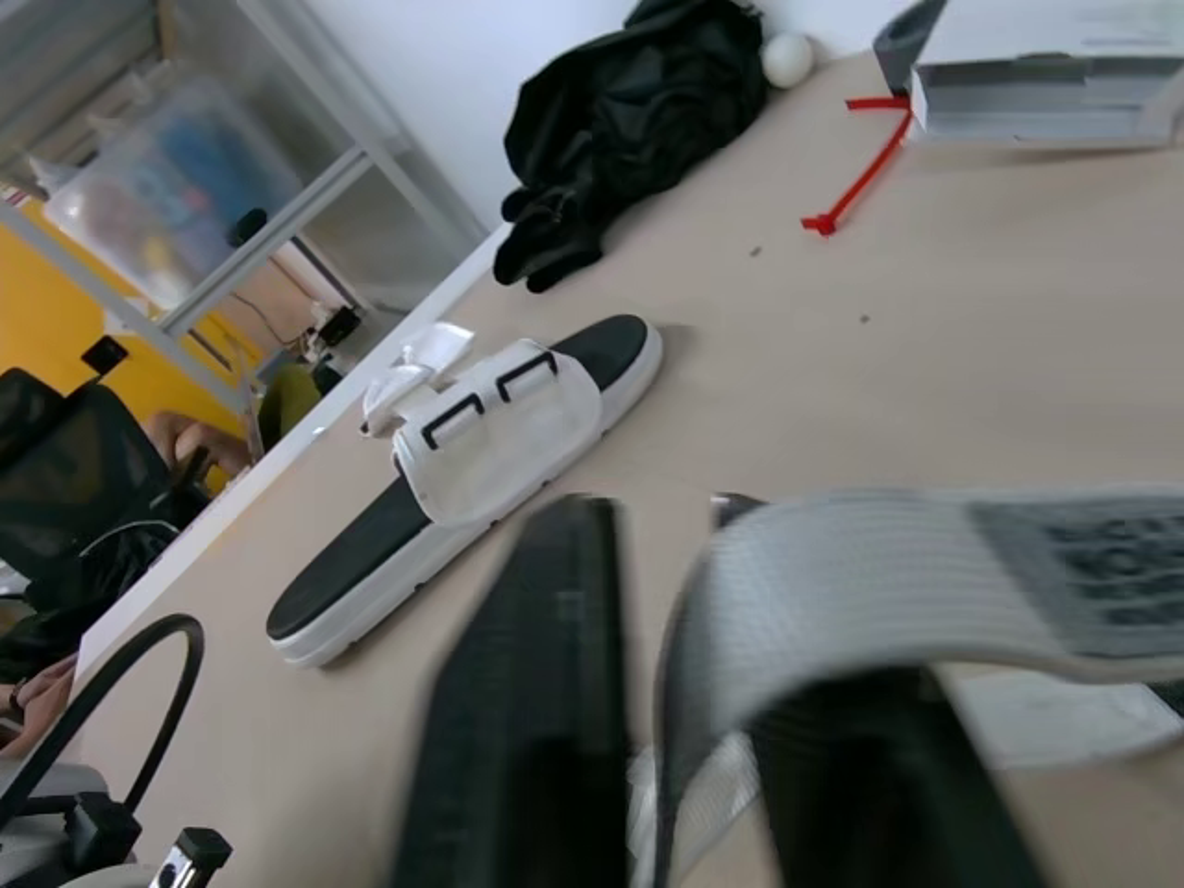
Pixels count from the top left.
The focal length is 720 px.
**Question:** Estimate the strap near (478,444)'s real width, not how big it looks in the image. Use centimetres.
**Answer:** 6.7

**Question:** What's the overall length of the strap near (478,444)? Use centimetres.
**Answer:** 10.1

**Question:** Find the distance between the strap near (478,444) and the camera. Use centimetres.
**Answer:** 35.0

